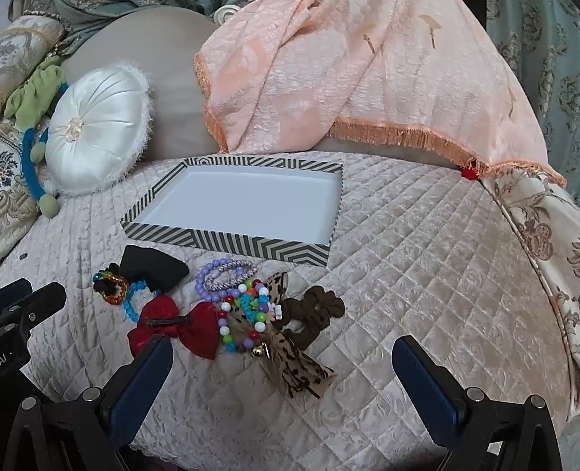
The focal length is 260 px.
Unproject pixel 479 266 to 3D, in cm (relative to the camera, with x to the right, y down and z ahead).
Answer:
(27.9, 3.7, 30.8)

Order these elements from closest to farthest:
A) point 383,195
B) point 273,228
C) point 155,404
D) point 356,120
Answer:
point 155,404 → point 273,228 → point 383,195 → point 356,120

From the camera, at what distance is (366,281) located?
298mm

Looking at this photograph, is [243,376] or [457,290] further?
[457,290]

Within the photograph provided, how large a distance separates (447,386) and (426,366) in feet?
0.045

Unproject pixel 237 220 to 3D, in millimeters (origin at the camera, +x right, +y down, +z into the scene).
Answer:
(-80, -24, 393)

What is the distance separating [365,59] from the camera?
0.461 metres

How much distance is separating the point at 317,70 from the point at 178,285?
20.49 inches

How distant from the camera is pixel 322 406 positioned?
0.194 metres

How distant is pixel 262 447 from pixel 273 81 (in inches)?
25.62

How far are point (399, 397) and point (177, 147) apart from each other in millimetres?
753

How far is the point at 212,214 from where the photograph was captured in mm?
408

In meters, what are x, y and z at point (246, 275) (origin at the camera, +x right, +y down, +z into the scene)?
(-0.047, 0.042, 0.276)

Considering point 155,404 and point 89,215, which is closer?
point 155,404

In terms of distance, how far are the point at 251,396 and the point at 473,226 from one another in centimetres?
43.7

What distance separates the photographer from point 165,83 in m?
0.560

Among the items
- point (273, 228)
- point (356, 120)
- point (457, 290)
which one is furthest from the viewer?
point (356, 120)

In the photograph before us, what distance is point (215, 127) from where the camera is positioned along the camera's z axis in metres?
0.588

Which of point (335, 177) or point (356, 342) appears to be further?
point (335, 177)

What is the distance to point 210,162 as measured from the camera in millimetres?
512

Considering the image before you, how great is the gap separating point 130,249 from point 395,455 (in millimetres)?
384

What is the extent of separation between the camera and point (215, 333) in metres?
0.229

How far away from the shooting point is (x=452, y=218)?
1.309 feet
